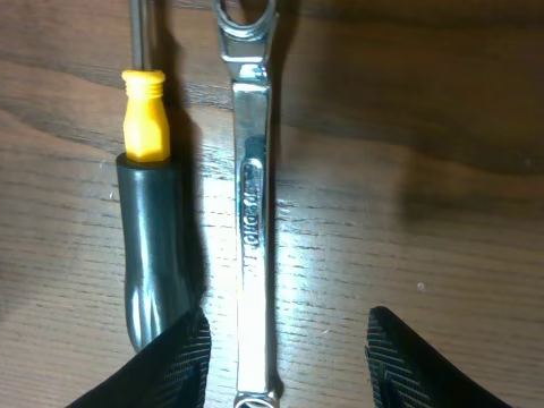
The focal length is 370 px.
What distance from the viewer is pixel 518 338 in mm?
125

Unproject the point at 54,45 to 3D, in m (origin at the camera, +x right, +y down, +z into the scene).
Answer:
(-0.062, -0.046, 0.107)

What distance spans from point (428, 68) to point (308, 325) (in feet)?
0.31

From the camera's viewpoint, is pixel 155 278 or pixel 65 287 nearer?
pixel 155 278

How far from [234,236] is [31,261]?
83mm

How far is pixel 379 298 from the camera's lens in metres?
0.13

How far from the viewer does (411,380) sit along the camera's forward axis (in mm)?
63

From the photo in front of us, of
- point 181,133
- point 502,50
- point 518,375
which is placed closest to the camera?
point 502,50

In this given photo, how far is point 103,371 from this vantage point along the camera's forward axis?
0.548ft

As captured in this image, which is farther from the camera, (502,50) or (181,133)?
(181,133)

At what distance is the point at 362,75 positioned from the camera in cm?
9.7

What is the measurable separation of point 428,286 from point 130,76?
0.11 metres

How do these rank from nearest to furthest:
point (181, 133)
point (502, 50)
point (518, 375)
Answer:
point (502, 50) < point (181, 133) < point (518, 375)

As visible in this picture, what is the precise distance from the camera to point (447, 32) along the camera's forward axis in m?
0.09

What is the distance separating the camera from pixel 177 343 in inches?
3.01

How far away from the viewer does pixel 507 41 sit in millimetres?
88

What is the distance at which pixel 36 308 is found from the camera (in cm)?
15.6

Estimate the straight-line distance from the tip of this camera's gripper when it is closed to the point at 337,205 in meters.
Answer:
0.04

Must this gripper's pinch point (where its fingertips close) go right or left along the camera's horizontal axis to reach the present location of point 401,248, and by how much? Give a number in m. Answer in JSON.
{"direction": "right", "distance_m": 0.038}

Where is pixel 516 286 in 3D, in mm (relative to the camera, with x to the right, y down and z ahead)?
(80, 27, 117)

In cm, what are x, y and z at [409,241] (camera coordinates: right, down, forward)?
(4.4, 1.2, 11.6)

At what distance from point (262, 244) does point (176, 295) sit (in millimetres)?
32

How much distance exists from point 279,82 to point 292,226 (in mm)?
45

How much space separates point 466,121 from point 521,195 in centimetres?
2.9

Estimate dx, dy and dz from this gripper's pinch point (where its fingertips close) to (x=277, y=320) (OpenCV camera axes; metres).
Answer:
(-0.002, 0.009, 0.043)

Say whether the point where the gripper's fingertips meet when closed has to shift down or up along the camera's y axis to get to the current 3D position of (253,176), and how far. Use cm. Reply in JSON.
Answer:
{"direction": "up", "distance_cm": 4.3}

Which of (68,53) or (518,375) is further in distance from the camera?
(518,375)
